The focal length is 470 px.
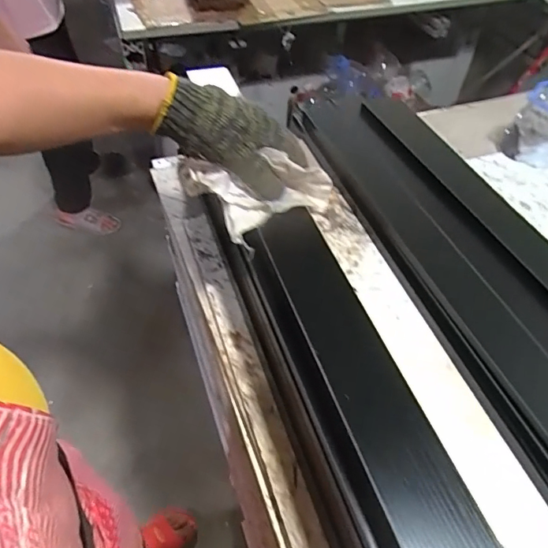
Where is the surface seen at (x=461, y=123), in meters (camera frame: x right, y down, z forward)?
(0.325, -0.262, 0.806)

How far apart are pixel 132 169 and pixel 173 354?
3.761ft

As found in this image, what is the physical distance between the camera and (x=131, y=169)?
7.527 feet

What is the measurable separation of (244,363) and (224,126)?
231 mm

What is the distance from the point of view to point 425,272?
52.0cm

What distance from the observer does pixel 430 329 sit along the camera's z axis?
19.88 inches

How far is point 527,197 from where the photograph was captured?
670mm

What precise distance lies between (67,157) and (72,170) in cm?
7.1

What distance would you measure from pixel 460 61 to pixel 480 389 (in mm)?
1746

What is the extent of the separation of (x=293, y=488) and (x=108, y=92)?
0.361 meters

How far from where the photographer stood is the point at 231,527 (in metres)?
1.170

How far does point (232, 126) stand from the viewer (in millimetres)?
399

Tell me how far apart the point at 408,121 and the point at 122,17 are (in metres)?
0.851

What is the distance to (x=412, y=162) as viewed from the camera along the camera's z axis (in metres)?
0.639

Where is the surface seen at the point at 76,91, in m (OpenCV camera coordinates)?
(-0.157, -0.144, 0.362)

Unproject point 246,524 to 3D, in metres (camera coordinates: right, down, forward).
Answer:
(-0.069, 0.615, 1.156)

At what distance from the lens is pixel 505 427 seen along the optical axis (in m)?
0.429

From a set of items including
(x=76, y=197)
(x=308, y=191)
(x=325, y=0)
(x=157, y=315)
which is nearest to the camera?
(x=308, y=191)

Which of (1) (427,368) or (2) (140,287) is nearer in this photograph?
(1) (427,368)

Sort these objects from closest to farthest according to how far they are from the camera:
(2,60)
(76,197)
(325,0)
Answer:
(2,60)
(325,0)
(76,197)

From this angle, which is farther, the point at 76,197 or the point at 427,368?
the point at 76,197

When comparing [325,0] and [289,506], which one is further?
[325,0]

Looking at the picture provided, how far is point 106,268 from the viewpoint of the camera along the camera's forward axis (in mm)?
1782
